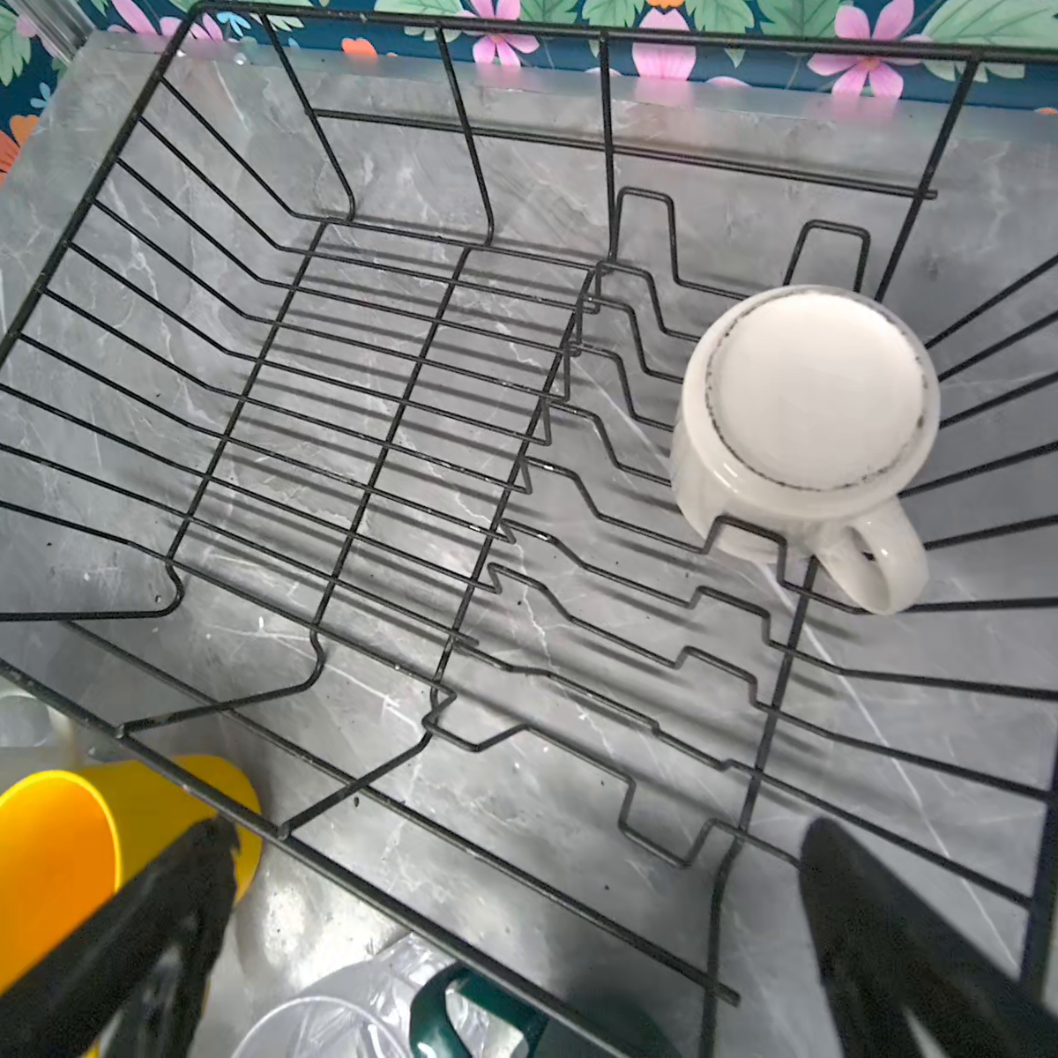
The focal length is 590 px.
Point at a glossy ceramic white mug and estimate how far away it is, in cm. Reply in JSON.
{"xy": [807, 420], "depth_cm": 19.9}
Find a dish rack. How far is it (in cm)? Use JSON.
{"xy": [436, 343], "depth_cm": 37.2}
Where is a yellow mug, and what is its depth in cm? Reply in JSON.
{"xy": [72, 831], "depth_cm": 27.8}
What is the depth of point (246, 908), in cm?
30.9
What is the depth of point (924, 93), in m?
0.351
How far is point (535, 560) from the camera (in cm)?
32.0
